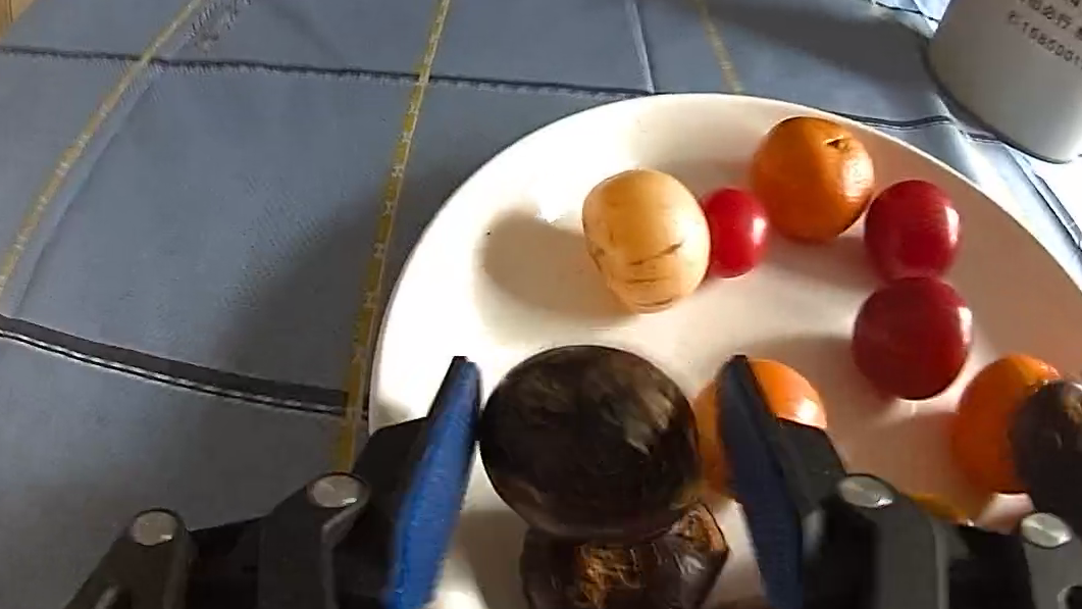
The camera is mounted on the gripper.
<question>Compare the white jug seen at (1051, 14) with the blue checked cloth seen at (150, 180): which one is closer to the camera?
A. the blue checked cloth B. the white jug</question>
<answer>A</answer>
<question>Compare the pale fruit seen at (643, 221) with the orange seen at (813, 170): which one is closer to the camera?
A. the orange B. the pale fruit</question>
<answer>B</answer>
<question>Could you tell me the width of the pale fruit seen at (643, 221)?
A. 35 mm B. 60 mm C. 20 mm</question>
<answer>A</answer>
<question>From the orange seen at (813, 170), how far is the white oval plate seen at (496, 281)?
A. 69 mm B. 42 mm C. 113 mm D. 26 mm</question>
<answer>C</answer>
